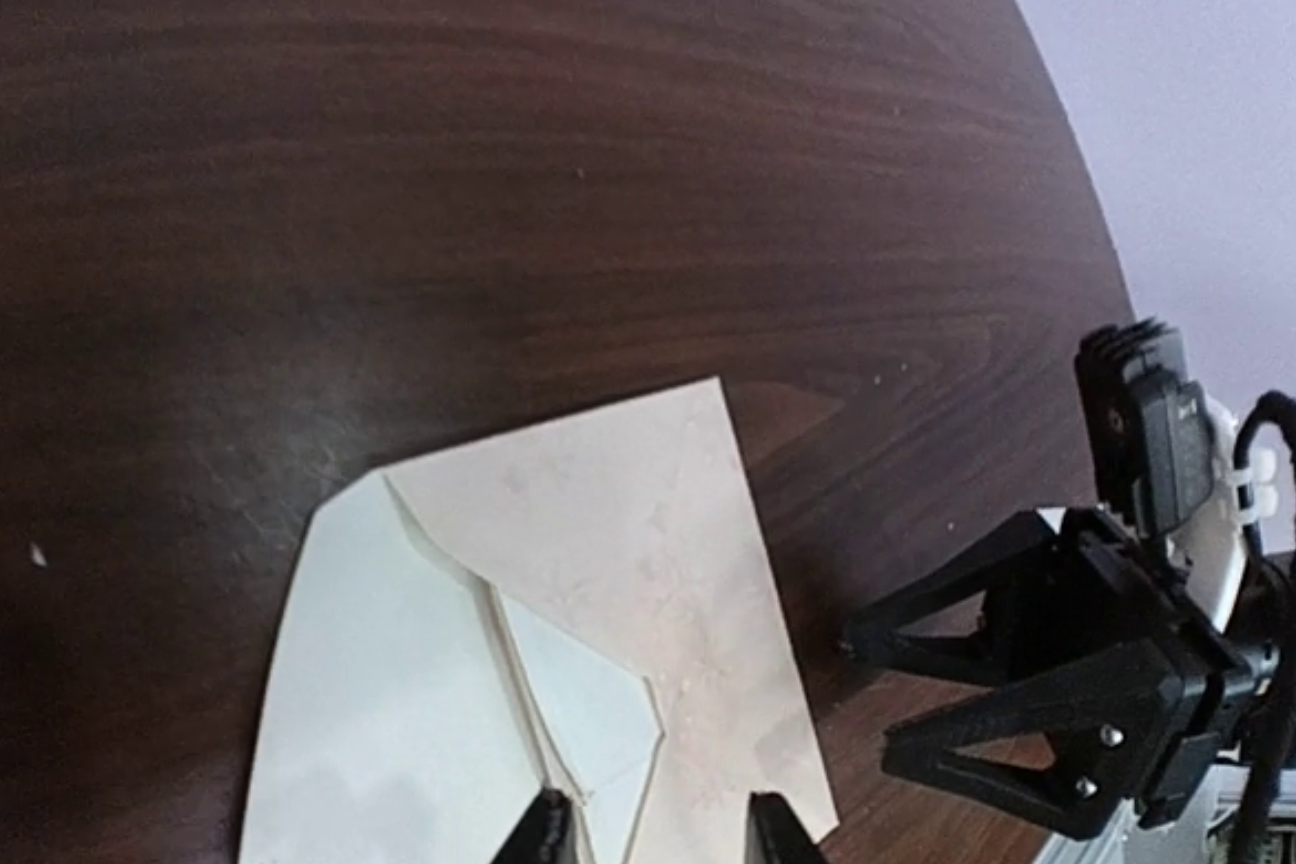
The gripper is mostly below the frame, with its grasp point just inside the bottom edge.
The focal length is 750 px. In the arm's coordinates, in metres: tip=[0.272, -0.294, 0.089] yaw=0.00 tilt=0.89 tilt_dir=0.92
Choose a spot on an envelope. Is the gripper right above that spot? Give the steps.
Envelope: at (528, 610)
Where the gripper would land: (438, 735)
Offset right in the picture ≈ 0.023 m
Offset up in the picture ≈ 0.031 m
Picture right, in the arm's axes = (cos(yaw), sin(yaw)) = (cos(0.00), sin(0.00)) = (1.000, 0.000)
Picture up, in the arm's axes = (-sin(yaw), cos(yaw)) = (0.000, 1.000)
Move = offset right * picture right + offset up * picture up = 0.023 * (1.000, 0.000) + 0.031 * (0.000, 1.000) = (0.023, 0.031) m
Goal = tip + move = (0.272, -0.294) + (0.023, 0.031) = (0.295, -0.263) m
Distance to move = sqrt(0.023^2 + 0.031^2) = 0.039 m
Lined up (within 0.02 m)? 0.039 >= 0.02, so no
